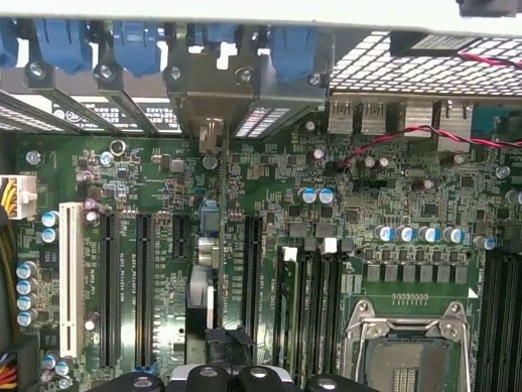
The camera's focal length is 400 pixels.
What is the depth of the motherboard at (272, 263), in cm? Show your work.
Actual size: about 27.3 cm
Edges: (18, 252), (484, 273)
Apparent size = sqrt((484 - 18)^2 + (273 - 252)^2) = 466 px
Distance from the camera = focal length * actual size / apparent size = 400 * 27.3 / 466 = 23.4 cm
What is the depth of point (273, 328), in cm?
23.3
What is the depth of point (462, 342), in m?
0.233
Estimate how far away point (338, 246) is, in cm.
21.7
